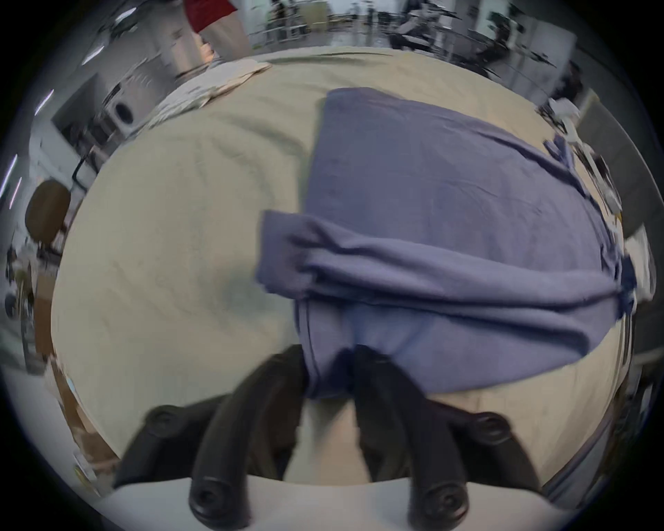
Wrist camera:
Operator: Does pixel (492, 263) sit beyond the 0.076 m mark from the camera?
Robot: Yes.
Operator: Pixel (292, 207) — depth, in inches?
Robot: 5.7 in.
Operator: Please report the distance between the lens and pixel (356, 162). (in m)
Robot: 0.154 m.
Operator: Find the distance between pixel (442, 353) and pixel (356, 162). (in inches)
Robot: 6.4 in.
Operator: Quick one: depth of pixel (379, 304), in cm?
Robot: 11.8 cm.
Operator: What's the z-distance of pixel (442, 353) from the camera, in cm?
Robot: 10.7 cm.
